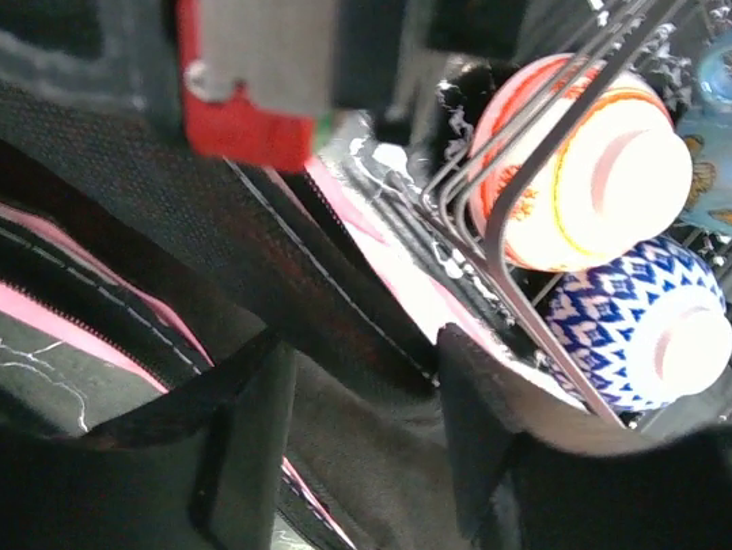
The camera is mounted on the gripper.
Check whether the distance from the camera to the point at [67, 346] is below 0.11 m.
no
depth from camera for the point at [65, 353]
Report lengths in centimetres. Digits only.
24.8
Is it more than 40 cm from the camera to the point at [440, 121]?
no
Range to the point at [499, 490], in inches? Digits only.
3.1
